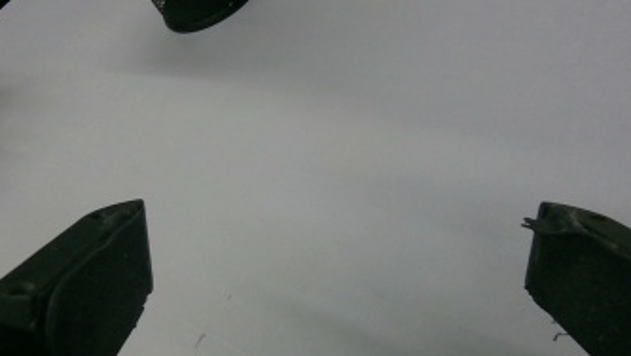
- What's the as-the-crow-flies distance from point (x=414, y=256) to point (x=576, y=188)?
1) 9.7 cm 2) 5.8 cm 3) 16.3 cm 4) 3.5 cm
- 2)
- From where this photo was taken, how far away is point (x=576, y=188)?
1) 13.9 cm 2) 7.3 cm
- 1)
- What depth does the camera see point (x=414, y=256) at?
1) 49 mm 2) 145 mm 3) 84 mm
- 2)
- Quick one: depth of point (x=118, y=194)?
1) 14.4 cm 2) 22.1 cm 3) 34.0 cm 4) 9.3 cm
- 2)
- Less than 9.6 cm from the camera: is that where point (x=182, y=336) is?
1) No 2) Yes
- 1)
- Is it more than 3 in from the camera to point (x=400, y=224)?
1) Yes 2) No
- 1)
